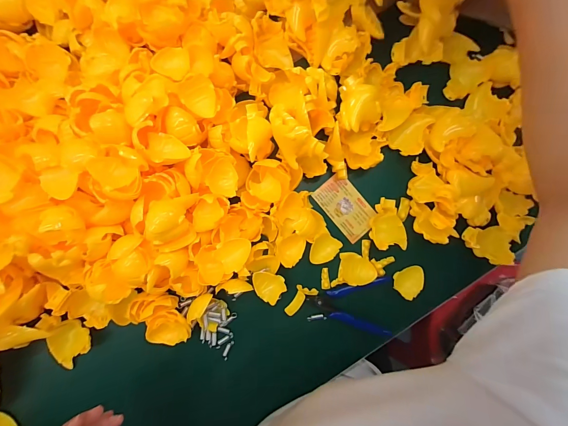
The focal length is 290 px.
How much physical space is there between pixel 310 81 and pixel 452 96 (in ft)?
0.699

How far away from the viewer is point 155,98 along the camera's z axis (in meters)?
0.309

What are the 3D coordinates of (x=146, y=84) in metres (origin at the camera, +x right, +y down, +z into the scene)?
(-0.150, -0.139, 0.315)

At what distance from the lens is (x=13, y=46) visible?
0.359m

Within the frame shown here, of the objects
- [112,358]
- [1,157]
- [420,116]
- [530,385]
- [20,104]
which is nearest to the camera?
[530,385]

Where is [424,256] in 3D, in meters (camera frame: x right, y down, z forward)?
(0.195, 0.061, 0.403)

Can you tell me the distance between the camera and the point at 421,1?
36.4cm

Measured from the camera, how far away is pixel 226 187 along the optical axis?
1.126 feet

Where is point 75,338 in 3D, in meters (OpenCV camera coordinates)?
(-0.266, 0.160, 0.368)

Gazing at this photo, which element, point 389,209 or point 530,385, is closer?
point 530,385

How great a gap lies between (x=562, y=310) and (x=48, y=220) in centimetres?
42.8

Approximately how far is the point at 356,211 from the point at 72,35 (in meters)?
0.438

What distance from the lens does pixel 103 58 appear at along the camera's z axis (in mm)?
372

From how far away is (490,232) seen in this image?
15.69 inches

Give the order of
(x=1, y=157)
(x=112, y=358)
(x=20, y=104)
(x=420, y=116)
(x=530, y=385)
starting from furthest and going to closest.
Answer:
(x=112, y=358) > (x=420, y=116) > (x=20, y=104) > (x=1, y=157) > (x=530, y=385)

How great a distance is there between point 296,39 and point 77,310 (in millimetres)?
439

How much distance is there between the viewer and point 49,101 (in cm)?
34.8

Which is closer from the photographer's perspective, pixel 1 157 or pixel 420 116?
pixel 1 157

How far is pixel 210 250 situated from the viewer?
34.8 cm

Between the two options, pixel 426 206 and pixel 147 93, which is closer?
pixel 147 93

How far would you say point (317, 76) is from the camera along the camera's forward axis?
0.355 m

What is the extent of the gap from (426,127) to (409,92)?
5.4 cm

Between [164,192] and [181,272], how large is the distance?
9.7cm
